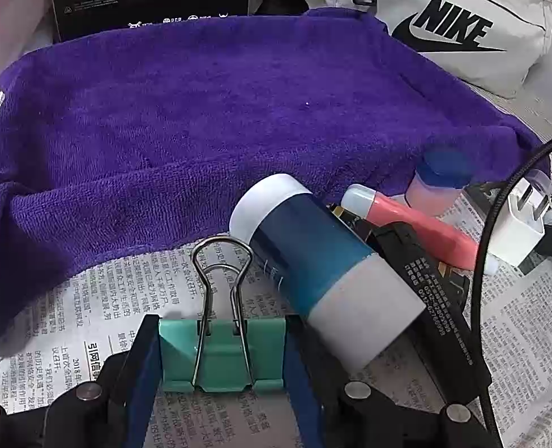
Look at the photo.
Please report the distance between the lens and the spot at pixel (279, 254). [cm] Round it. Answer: Approx. 12 cm
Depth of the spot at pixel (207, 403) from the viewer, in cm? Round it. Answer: Approx. 10 cm
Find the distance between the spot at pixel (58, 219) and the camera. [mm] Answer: Approx. 110 mm
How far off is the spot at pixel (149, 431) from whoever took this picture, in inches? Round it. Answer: Approx. 4 in
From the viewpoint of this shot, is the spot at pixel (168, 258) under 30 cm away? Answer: Yes
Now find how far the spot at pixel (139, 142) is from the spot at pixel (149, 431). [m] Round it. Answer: Approx. 0.15 m
